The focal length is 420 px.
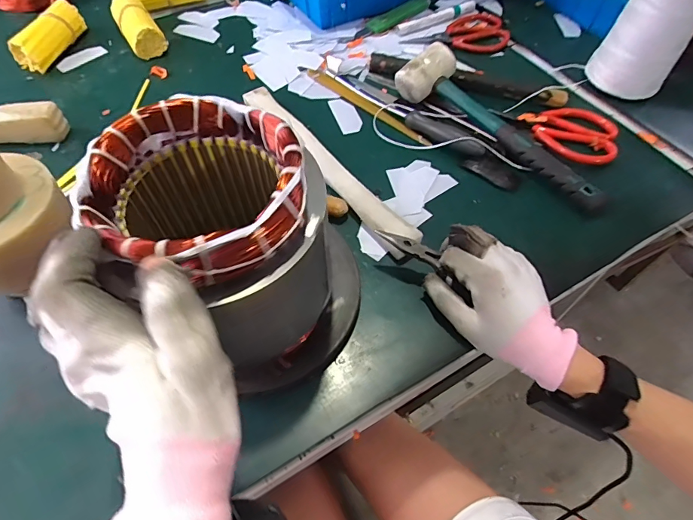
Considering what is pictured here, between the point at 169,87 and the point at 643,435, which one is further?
the point at 169,87

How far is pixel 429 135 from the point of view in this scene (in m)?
0.505

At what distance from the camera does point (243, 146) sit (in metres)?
0.299

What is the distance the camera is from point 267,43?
0.617 m

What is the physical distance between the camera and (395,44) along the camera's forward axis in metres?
0.627

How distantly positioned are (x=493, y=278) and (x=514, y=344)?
0.058 m

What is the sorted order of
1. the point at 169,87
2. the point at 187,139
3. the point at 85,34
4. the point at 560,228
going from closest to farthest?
1. the point at 187,139
2. the point at 560,228
3. the point at 169,87
4. the point at 85,34

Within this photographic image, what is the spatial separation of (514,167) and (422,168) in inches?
4.05

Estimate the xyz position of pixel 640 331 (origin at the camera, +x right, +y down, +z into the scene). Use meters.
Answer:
(0.918, 0.222, 1.310)

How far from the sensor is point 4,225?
0.336 metres

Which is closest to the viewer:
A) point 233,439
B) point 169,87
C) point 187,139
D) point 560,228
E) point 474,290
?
point 233,439

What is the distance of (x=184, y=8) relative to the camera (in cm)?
67.5

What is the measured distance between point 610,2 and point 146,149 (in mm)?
636

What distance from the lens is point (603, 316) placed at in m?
1.326

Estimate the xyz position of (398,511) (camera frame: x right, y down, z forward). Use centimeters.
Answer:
(6.1, 29.6, 49.5)

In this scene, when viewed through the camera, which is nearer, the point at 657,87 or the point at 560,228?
the point at 560,228

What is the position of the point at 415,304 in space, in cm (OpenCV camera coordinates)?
(6.5, 4.2, 39.6)

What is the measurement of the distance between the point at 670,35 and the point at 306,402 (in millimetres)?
549

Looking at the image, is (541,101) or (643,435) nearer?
(643,435)

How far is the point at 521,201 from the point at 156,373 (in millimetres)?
407

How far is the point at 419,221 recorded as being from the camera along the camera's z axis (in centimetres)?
44.3

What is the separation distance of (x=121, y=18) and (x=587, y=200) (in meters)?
0.651

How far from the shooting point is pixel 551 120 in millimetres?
507
